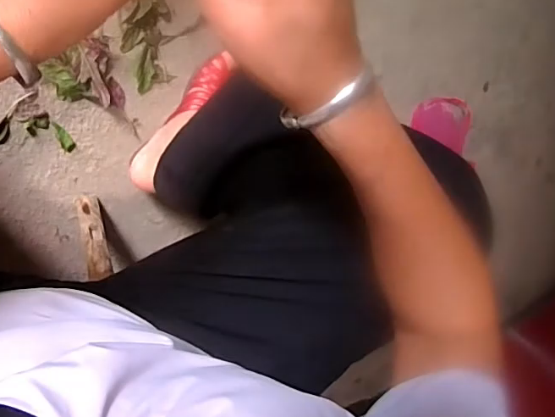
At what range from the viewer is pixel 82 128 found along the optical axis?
2.062ft

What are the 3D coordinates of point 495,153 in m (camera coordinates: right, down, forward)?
(0.512, -0.120, 1.128)

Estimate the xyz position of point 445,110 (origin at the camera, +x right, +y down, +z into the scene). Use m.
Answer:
(0.312, -0.172, 0.907)

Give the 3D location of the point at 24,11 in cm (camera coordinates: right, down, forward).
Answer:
(-10.4, -8.4, 19.0)

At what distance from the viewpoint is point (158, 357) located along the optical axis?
0.836ft

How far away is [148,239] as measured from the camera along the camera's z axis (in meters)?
0.740

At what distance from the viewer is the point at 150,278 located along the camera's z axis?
1.403 feet

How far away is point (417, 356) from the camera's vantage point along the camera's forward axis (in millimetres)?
340

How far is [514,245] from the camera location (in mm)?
1274

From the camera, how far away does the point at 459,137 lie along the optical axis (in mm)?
963

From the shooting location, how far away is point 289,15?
0.759 feet

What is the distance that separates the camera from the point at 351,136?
0.863ft
